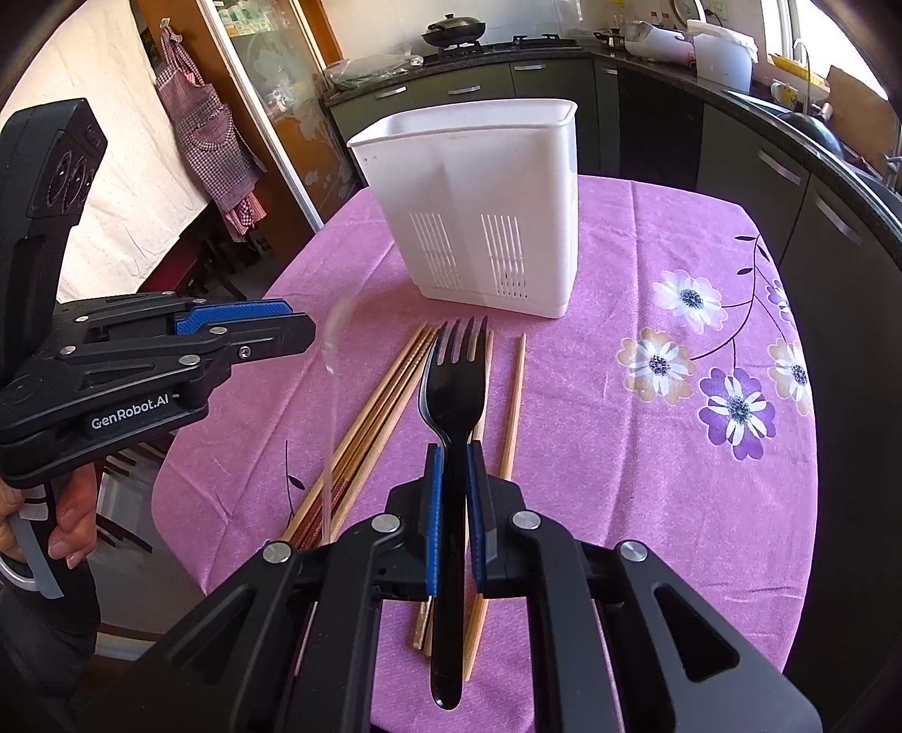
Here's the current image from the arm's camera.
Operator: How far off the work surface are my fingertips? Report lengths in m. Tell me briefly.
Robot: The tips are 0.087 m up.
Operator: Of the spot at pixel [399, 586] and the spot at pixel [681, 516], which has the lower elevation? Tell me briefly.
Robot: It's the spot at pixel [681, 516].
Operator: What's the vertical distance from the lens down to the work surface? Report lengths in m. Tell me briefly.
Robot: The camera is at 0.211 m.
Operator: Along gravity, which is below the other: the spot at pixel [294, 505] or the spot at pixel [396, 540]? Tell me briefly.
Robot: The spot at pixel [294, 505] is lower.
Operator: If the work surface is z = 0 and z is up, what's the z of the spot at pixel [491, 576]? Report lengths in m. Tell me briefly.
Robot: Its height is 0.132 m.
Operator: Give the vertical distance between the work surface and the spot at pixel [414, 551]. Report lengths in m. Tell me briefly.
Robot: It's 0.130 m up.
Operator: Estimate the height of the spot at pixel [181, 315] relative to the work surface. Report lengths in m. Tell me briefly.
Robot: It's 0.154 m up.
